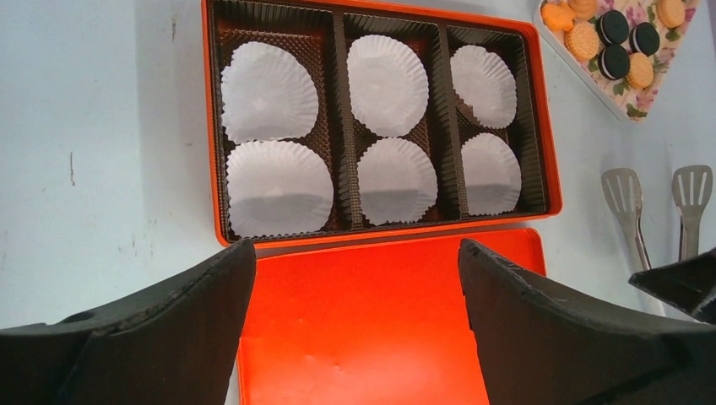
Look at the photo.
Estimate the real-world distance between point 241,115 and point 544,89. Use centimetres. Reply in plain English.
About 29.6 cm.
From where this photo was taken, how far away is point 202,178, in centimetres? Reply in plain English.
Its depth is about 30.1 cm.
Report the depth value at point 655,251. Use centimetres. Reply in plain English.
About 48.4 cm.
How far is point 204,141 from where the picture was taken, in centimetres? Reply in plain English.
It's roughly 30.4 cm from the lens.
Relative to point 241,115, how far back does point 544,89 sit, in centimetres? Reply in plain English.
Estimated 5.7 cm.
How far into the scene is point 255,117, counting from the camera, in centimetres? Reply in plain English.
Point 255,117 sits about 31.3 cm away.
